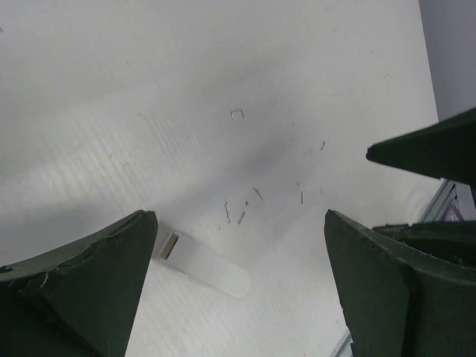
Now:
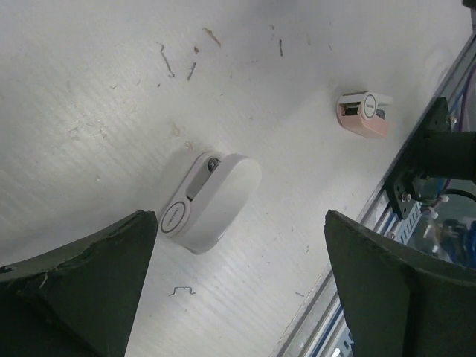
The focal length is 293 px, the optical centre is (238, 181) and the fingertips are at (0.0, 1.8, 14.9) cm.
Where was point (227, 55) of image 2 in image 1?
[266, 205]
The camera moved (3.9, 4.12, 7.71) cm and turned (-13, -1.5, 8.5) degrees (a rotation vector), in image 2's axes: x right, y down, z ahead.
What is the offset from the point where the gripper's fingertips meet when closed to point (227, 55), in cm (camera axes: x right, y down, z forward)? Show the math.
Same point in image 1: (266, 205)
Lens distortion: small
Without the rotation = (266, 205) rotated by (13, 1.5, -8.5) degrees = (272, 133)
Shift in y = 133 - 55 = 78 px
Pixels from centre = 133 - 181 = -48 px
Depth = (focal length × move down - pixels from centre × move ahead) / shift = (293 × 4.12 - (-48) × 7.71) / 78 = (1207.16 - (-370.08)) / 78 = 1577.24 / 78 = 20.2 cm
Right of the camera = (x - centre x) × depth / focal length = (227 - 238) × 20.2 / 293 = -0.8 cm
Down from the camera = (y - centre y) × depth / focal length = (55 - 181) × 20.2 / 293 = -8.7 cm
From the fingertips = (right, down, depth) - fingertips = (-0.8, -8.7, 20.2) - (0.0, 1.8, 14.9) = (-0.8, -10.5, 5.3) cm
Between the fingers? no
